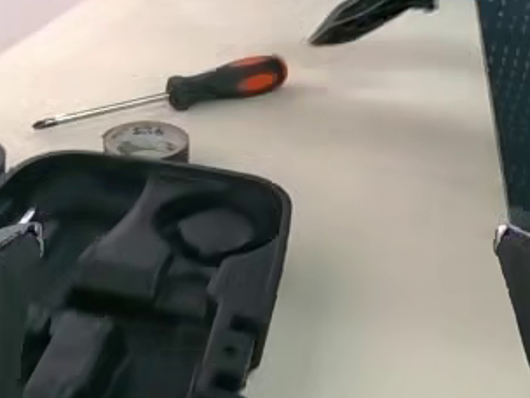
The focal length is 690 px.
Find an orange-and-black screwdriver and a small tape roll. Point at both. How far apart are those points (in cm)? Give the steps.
Orange-and-black screwdriver: at (253, 75), depth ≈ 48.1 cm
Small tape roll: at (140, 140), depth ≈ 40.1 cm
Gap in the image plane ≈ 8.8 cm
Depth gap = 48.1 - 40.1 = 8.0 cm
Total distance = √(gap in the image plane² + depth gap²) = √(8.8² + 8.0²) = 11.9 cm
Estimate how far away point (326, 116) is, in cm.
45.7
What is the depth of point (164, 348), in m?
0.259
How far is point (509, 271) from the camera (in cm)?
10.0
